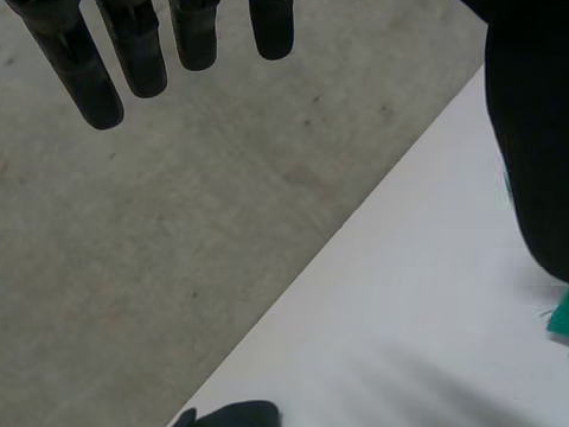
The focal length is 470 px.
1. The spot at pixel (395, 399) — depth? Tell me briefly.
Roughly 14in.
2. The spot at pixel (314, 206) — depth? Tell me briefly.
Roughly 29in.
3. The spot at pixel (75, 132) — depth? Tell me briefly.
Roughly 25in.
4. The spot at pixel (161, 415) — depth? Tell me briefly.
Roughly 27in.
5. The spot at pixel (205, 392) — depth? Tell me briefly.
Roughly 26in.
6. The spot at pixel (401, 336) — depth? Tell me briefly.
Roughly 16in.
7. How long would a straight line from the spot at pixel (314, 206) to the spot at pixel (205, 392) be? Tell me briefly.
Around 13in.
